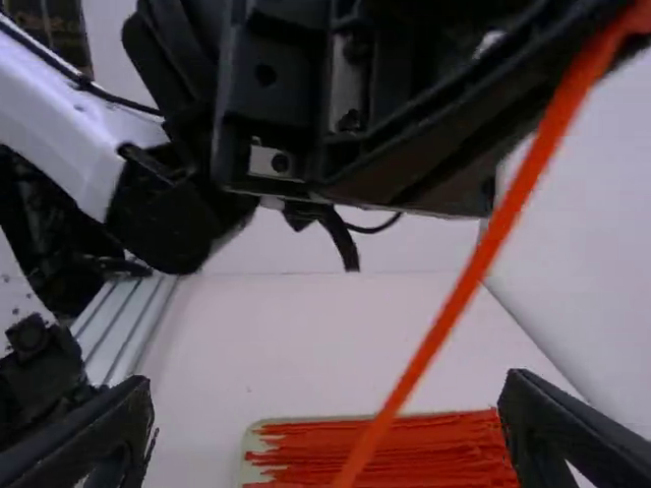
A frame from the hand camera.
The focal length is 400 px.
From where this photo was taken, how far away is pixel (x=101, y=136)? About 20.9 cm
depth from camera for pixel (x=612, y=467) About 6.0 cm
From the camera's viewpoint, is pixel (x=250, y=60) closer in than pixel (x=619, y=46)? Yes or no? No
